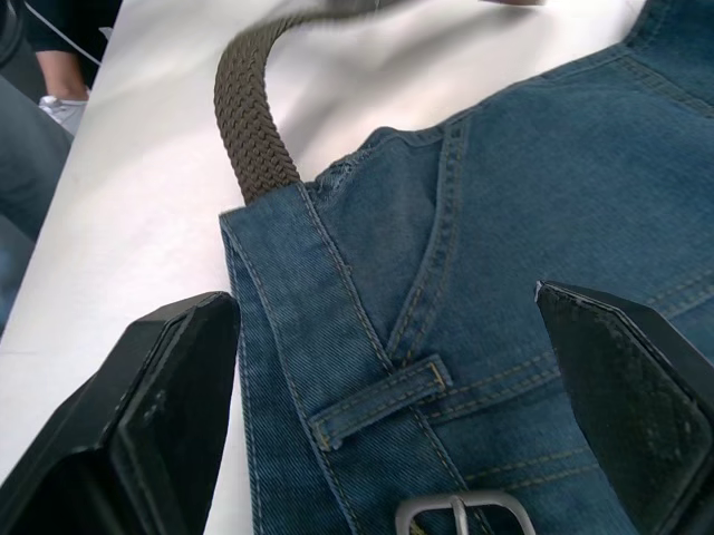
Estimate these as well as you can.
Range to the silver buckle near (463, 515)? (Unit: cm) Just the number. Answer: 11.9
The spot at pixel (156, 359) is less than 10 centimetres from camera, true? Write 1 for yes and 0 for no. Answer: 1
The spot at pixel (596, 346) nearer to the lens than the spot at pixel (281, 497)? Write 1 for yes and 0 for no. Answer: 1
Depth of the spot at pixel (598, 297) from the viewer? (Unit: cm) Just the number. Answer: 8.2
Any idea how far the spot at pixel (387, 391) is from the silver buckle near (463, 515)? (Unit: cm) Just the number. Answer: 3.9
